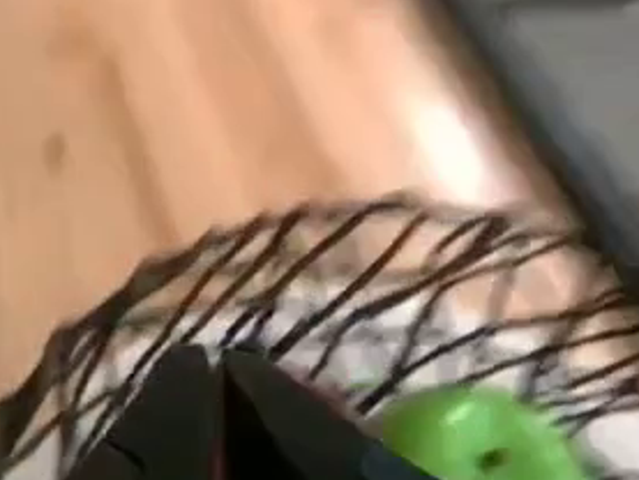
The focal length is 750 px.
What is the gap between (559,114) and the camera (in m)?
0.489

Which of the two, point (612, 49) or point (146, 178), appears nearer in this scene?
point (146, 178)

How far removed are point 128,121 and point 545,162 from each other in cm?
24.4

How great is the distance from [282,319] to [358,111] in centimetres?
20.4

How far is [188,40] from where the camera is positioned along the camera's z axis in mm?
439

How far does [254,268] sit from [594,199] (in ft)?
0.860

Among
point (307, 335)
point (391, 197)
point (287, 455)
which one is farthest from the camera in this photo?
point (391, 197)

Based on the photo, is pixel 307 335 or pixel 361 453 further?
pixel 307 335

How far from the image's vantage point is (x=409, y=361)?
31.6cm

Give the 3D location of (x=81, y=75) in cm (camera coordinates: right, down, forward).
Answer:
(-12.9, -9.1, 39.6)

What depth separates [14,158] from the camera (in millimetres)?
350

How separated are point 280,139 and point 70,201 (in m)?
0.125

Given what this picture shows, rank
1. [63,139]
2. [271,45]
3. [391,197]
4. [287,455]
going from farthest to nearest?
[271,45] > [391,197] > [63,139] > [287,455]

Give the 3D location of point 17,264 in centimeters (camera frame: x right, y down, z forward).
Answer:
(-13.5, 1.1, 32.0)

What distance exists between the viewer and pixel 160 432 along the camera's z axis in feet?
0.244

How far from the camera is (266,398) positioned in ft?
0.283

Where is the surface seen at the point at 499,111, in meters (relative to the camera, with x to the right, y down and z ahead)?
(0.106, -0.078, 0.494)

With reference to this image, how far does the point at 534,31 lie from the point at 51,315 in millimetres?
1967

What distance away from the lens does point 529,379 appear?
1.046 ft

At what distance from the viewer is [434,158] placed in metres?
0.451

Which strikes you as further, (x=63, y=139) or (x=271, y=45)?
(x=271, y=45)

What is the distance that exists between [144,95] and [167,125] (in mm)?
23

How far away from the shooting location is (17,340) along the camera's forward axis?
0.985 feet
